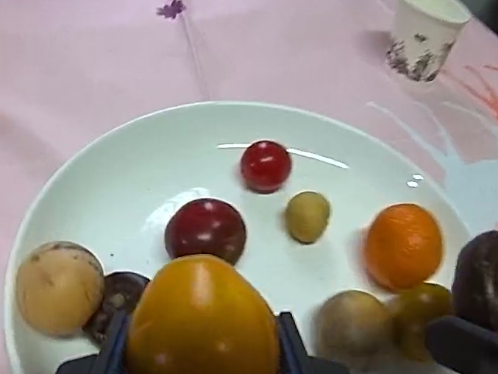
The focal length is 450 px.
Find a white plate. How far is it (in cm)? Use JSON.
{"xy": [83, 174], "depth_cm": 24.8}
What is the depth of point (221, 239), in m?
0.217
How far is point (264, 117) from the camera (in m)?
0.293
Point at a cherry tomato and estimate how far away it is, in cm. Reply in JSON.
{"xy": [265, 165], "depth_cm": 26.5}
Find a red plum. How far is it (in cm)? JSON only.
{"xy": [204, 230], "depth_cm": 21.6}
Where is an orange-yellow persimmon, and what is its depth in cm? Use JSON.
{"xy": [201, 338], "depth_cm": 9.4}
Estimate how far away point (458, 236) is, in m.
0.240
